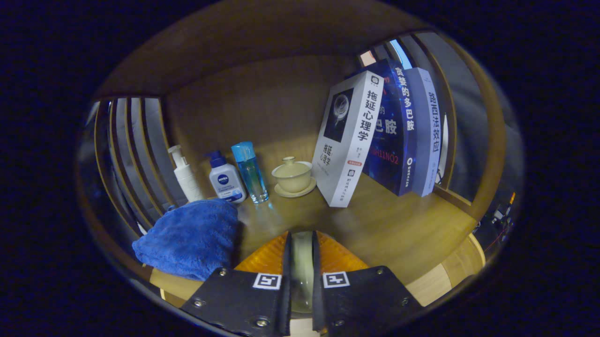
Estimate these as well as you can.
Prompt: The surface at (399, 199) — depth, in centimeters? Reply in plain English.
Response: The depth of the surface at (399, 199) is 23 cm.

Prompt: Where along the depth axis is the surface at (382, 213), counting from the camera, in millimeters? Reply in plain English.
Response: The range from the camera to the surface at (382, 213) is 208 mm.

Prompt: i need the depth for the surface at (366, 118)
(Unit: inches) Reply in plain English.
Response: The range from the camera to the surface at (366, 118) is 7 in.

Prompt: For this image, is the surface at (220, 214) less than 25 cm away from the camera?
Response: Yes.

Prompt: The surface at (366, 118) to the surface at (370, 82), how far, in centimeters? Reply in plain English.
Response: The straight-line distance between the surface at (366, 118) and the surface at (370, 82) is 6 cm.

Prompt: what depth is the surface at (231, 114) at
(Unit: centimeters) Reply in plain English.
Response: The surface at (231, 114) has a depth from the camera of 30 cm.

